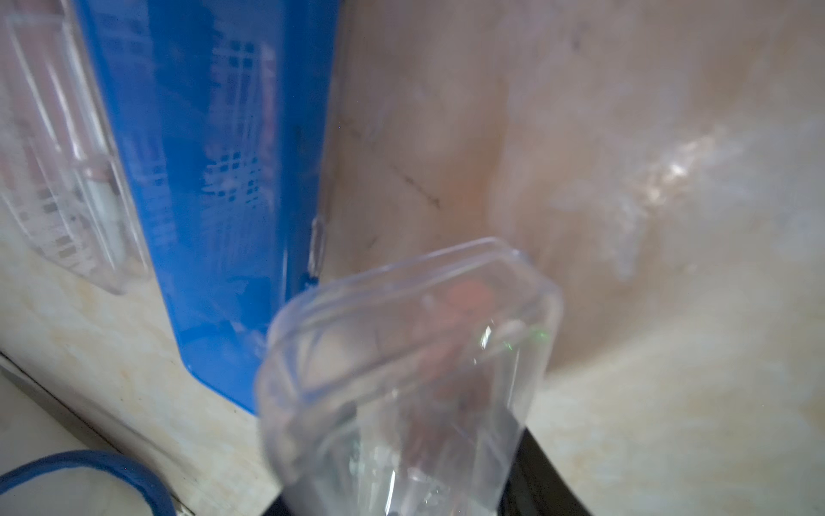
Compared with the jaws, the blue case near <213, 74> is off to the left.
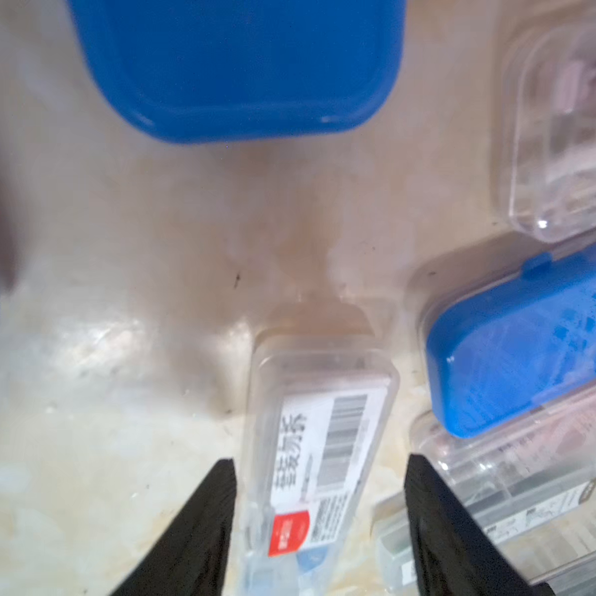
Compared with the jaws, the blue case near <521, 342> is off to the right.
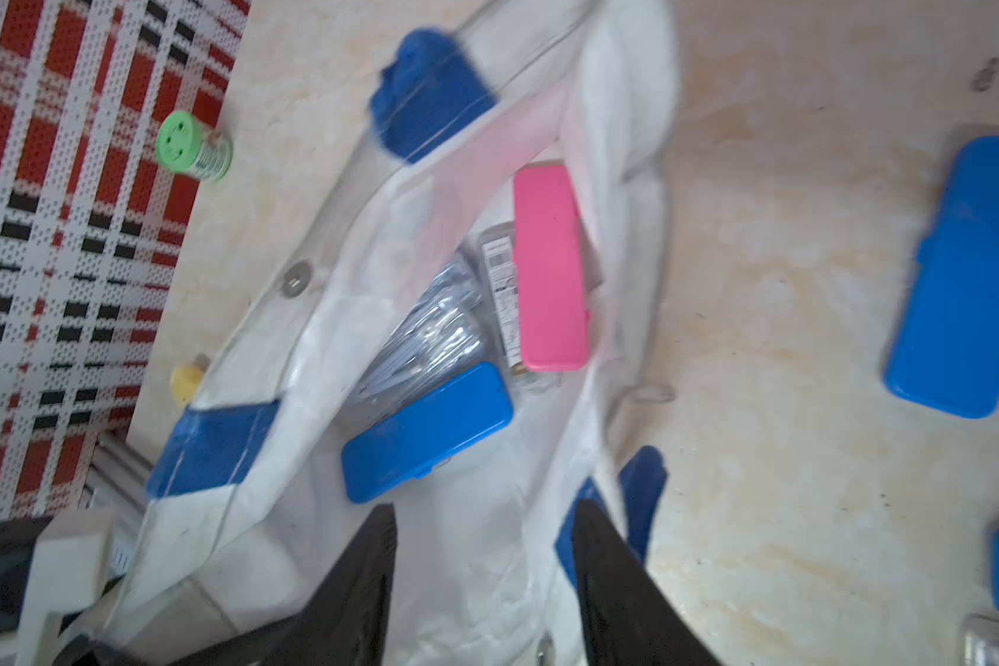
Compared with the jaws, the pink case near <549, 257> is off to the right.
